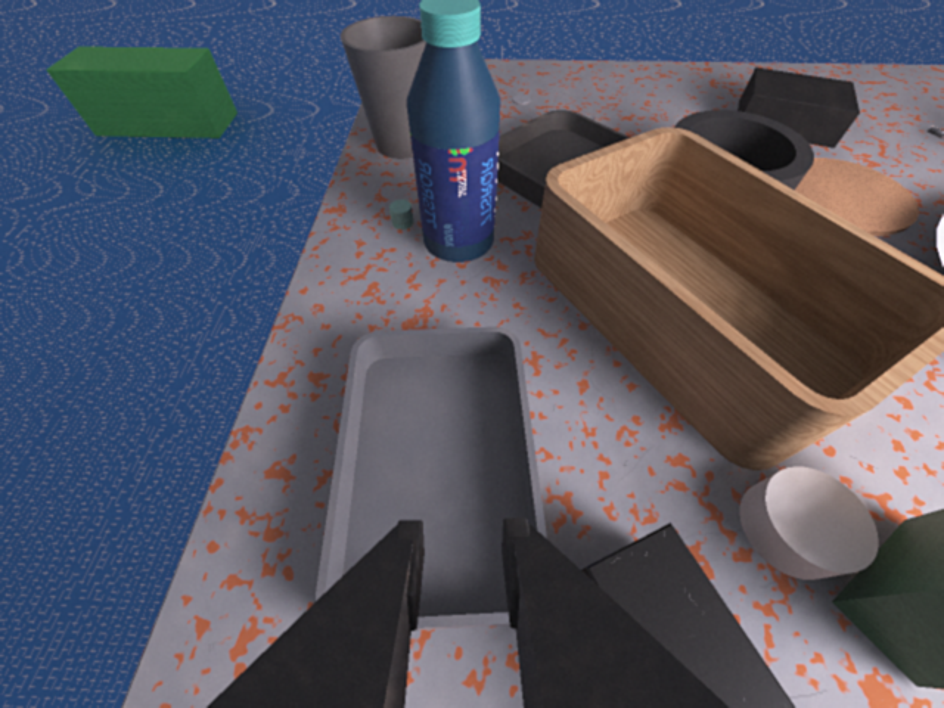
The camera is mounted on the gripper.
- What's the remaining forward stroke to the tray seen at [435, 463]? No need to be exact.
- Estimated 11 cm.
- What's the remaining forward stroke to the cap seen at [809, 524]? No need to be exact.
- Estimated 6 cm.
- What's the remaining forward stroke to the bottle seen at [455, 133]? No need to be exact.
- Estimated 19 cm.
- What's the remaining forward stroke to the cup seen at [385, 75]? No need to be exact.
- Estimated 31 cm.
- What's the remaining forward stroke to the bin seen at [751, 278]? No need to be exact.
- Estimated 21 cm.
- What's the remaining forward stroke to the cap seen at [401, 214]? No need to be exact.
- Estimated 27 cm.
